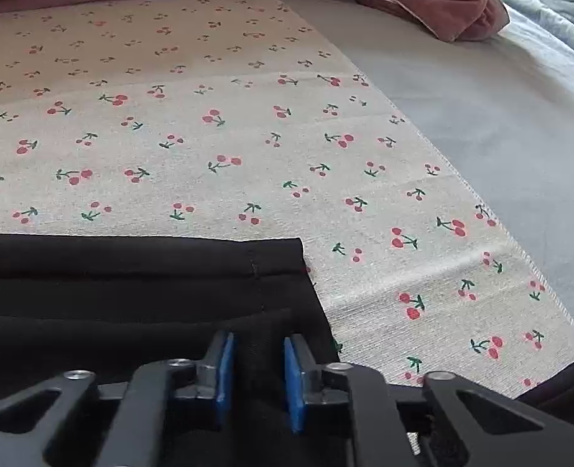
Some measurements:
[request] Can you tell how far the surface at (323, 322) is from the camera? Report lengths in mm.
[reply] 173 millimetres.
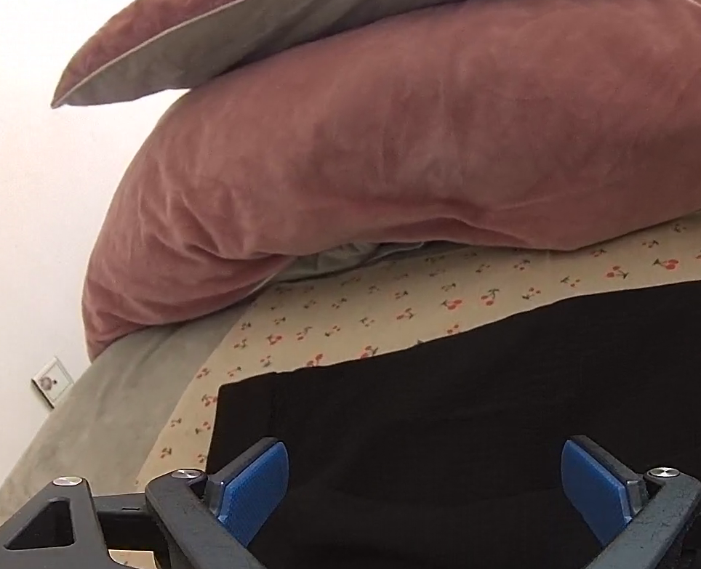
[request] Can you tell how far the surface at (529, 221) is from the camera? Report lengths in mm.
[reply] 363 millimetres.
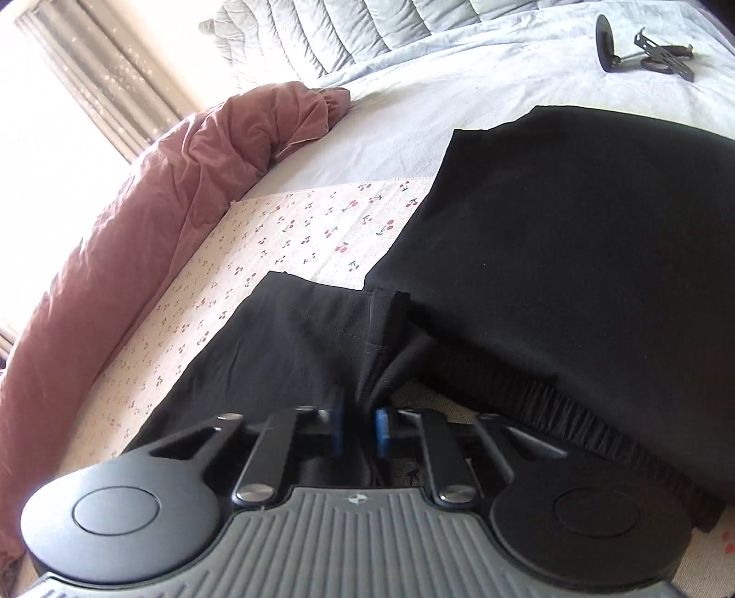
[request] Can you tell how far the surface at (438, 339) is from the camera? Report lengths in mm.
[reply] 131 millimetres.
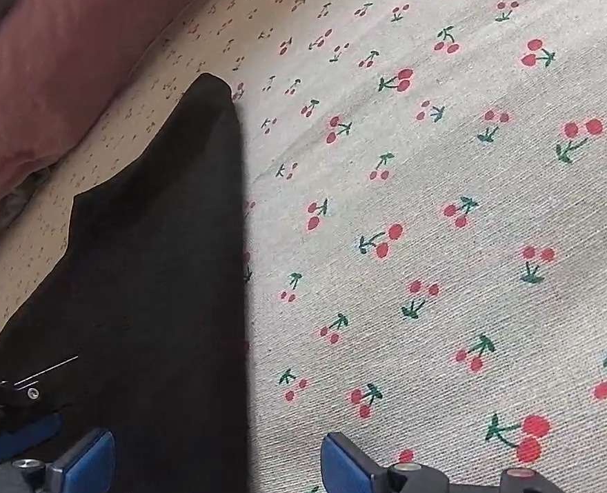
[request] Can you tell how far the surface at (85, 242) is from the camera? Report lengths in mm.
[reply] 386 millimetres.
